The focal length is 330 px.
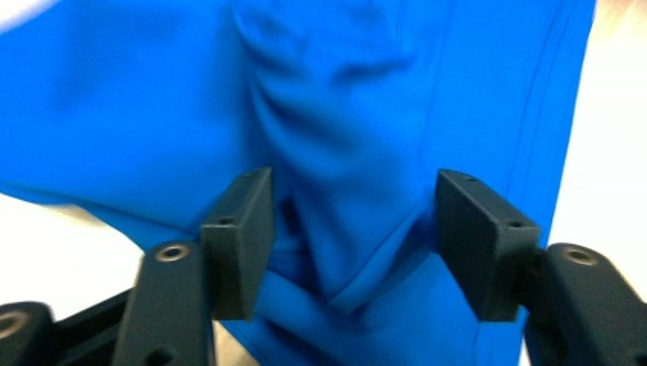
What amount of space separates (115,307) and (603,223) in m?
0.19

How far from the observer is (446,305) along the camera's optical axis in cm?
11.0

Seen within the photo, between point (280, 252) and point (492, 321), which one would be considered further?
point (280, 252)

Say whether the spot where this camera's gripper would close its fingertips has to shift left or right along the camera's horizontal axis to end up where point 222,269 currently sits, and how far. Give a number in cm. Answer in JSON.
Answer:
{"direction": "left", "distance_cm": 3.2}

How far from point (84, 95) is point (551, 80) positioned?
204 millimetres

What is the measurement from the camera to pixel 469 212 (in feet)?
0.27

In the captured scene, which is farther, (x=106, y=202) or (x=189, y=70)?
(x=189, y=70)

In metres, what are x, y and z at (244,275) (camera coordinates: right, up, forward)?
(-0.018, -0.021, 0.074)

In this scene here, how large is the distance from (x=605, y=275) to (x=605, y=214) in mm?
118

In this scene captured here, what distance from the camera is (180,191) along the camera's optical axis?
103 mm

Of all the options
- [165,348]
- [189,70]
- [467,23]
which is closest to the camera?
[165,348]

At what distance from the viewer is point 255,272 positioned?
8.2 cm

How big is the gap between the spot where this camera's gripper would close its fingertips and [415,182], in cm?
2.4

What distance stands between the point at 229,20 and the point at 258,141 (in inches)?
2.13

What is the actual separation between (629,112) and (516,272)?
0.541ft

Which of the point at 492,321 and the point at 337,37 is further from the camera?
the point at 337,37

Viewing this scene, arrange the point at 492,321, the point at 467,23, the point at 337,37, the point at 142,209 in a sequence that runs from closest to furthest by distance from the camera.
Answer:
the point at 492,321 < the point at 142,209 < the point at 337,37 < the point at 467,23

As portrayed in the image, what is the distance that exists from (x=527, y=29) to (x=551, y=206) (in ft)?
0.32

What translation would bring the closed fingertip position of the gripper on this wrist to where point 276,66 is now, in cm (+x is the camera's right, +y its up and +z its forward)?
(-2.7, 5.1, 0.8)

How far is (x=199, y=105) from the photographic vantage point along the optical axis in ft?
0.39

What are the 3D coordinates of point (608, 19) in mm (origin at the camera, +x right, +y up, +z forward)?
(166, 96, 192)

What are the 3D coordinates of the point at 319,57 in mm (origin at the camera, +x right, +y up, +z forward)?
(-2, 50, 130)

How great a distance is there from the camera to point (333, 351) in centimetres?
9.7

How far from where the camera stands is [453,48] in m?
0.16

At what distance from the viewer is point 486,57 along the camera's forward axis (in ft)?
0.54

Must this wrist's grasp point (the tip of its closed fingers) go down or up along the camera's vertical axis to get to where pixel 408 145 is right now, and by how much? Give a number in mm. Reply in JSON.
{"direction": "up", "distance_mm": 22}

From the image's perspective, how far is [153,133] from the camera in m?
0.11
